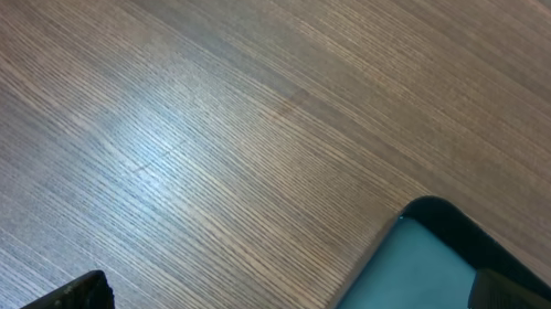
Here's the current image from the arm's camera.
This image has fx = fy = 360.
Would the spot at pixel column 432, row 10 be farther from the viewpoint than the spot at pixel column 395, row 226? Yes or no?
Yes
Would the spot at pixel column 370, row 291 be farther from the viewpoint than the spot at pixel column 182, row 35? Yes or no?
No
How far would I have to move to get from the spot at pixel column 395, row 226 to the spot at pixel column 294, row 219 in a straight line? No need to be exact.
76 mm
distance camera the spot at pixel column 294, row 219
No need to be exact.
259 mm
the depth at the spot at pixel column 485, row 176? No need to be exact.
287 mm
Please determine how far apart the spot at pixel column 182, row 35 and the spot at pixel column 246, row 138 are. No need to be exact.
101 mm
